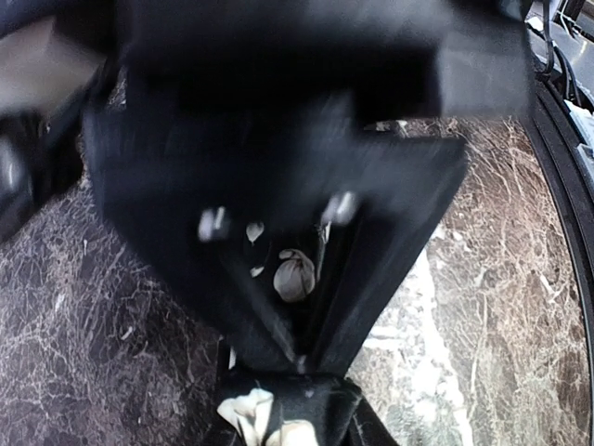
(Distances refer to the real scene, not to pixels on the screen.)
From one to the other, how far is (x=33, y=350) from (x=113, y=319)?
4.7 centimetres

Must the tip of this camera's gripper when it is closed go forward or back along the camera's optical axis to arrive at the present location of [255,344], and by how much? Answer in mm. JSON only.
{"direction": "back", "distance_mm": 21}

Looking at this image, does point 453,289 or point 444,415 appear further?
point 453,289

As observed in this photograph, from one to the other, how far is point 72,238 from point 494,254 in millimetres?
206

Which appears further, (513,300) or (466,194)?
(466,194)

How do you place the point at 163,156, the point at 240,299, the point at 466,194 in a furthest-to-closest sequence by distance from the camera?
the point at 466,194 → the point at 240,299 → the point at 163,156

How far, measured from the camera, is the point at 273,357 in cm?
7.7

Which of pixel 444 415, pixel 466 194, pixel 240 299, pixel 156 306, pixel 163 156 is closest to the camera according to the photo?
pixel 163 156

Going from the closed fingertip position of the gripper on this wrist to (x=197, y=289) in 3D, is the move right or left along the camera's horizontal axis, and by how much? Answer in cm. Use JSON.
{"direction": "left", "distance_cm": 2.0}

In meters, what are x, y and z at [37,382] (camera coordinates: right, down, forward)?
(-0.109, 0.068, 0.096)

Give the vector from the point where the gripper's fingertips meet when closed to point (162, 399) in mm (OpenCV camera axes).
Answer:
(-49, 10, 7)

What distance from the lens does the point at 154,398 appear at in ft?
0.325

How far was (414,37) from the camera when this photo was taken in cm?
3.0

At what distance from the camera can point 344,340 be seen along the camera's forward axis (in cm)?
7.1

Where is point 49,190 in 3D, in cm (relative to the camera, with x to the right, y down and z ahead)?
(-7.1, -1.0, 7.6)

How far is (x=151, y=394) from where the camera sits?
10.0 cm

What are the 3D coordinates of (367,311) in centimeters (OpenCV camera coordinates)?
(1.7, 1.9, 6.6)

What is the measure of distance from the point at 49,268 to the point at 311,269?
0.125 meters

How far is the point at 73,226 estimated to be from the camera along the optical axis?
137 millimetres

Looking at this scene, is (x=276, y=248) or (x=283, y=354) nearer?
(x=283, y=354)

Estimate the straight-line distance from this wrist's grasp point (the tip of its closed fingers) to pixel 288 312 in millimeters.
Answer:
29

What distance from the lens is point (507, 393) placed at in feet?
0.319

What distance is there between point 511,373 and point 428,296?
53 mm

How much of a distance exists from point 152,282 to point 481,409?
144 mm

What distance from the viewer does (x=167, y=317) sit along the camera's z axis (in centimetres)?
11.6

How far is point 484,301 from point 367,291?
9.3 centimetres

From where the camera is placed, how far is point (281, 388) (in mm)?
70
